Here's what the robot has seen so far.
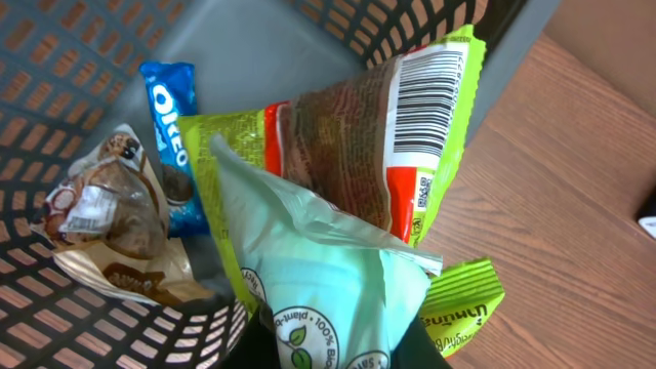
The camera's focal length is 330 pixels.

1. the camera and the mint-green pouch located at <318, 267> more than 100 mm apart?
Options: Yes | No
No
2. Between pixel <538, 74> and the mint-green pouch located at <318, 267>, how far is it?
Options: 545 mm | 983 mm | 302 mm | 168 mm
545 mm
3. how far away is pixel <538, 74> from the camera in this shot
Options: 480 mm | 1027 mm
480 mm
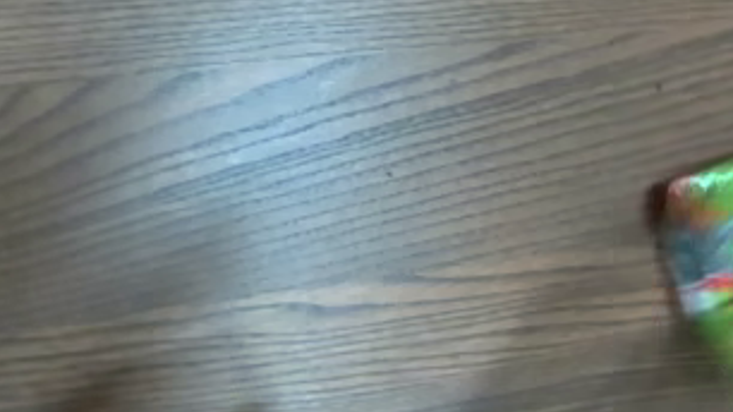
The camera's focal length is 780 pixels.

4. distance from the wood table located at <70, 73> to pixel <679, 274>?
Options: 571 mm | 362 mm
362 mm
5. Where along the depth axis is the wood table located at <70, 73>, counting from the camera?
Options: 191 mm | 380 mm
380 mm
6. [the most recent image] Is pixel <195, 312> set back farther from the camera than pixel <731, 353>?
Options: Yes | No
No
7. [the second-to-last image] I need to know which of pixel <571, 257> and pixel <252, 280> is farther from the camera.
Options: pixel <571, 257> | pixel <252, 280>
pixel <571, 257>
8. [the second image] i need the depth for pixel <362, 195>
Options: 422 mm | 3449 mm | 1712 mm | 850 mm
422 mm
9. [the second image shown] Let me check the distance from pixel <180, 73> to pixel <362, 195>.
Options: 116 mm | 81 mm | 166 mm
116 mm
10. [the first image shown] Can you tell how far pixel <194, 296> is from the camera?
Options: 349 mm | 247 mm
349 mm
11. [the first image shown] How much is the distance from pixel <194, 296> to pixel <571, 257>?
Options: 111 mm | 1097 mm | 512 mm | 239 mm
512 mm
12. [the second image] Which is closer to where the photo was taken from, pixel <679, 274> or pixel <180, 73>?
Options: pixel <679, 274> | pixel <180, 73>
pixel <180, 73>
